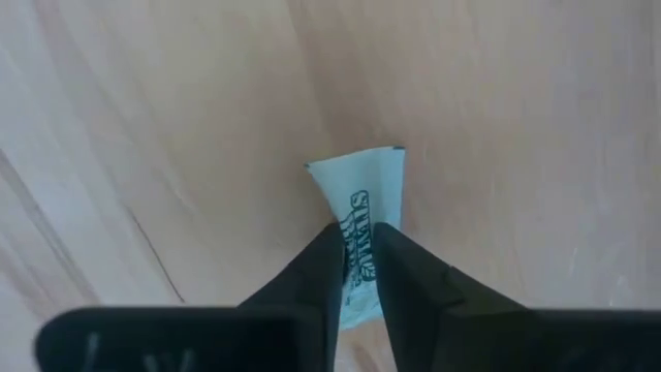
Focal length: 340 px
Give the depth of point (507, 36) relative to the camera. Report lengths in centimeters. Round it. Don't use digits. Nine centimetres.
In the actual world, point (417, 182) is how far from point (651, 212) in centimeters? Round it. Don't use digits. Seven centimetres.
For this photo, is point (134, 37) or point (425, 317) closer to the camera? Point (425, 317).
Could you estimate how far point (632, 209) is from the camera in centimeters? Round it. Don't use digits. Ten centimetres.
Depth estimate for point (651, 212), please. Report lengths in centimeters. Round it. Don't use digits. Ten centimetres.
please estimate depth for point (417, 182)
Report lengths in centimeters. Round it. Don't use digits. Ten centimetres.
